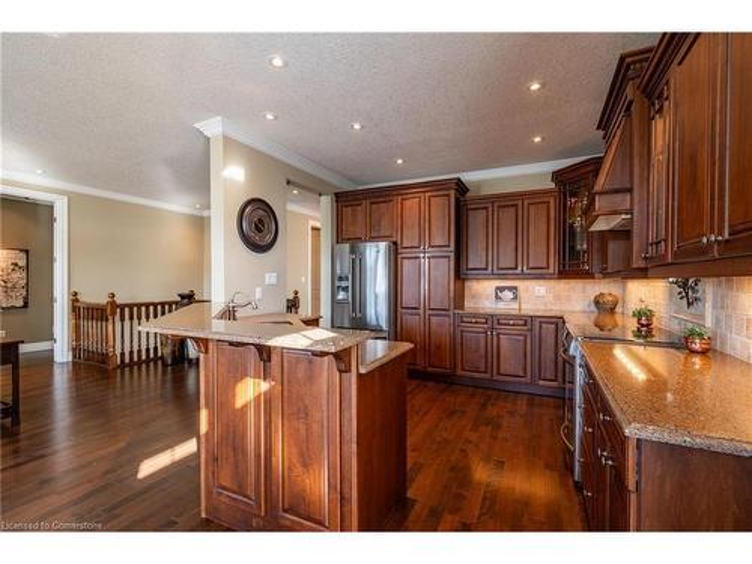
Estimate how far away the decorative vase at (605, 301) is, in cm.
369.3
